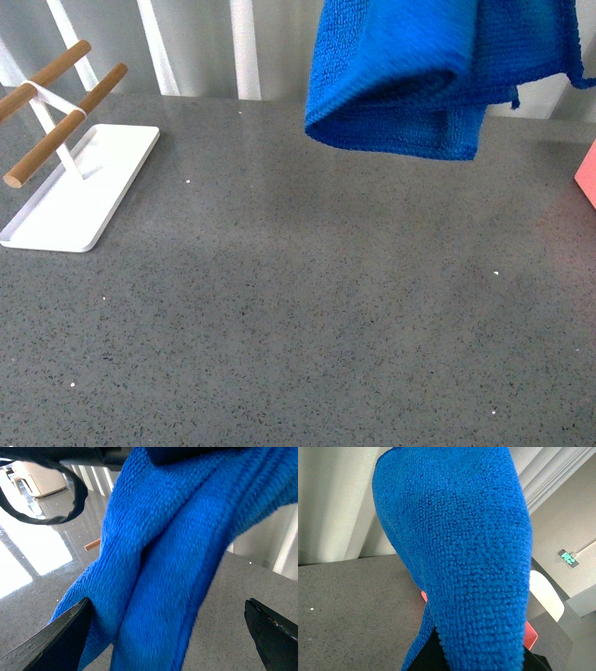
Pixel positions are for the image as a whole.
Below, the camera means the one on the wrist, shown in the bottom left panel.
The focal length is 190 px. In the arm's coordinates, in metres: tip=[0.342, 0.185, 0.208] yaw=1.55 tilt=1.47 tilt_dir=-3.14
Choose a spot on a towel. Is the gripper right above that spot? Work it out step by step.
Towel: at (177, 549)
Where the gripper would land: (163, 603)
Gap right in the picture ≈ 0.009 m
Gap up in the picture ≈ -0.006 m (measured parallel to the ground, though from here the point appears above the landing spot)
Picture right, in the arm's axes = (cos(yaw), sin(yaw)) = (cos(1.55), sin(1.55)) = (0.021, 1.000)
Picture up, in the arm's axes = (-sin(yaw), cos(yaw)) = (-1.000, 0.021)
Move = gap right × picture right + gap up × picture up = 0.009 × (0.021, 1.000) + (-0.006) × (-1.000, 0.021) = (0.006, 0.009) m
Goal = tip + move = (0.342, 0.185) + (0.006, 0.009) = (0.348, 0.194) m
Distance to move = √(0.006² + 0.009²) = 0.011 m
Lined up (within 0.02 m)? 0.011 < 0.02, so yes
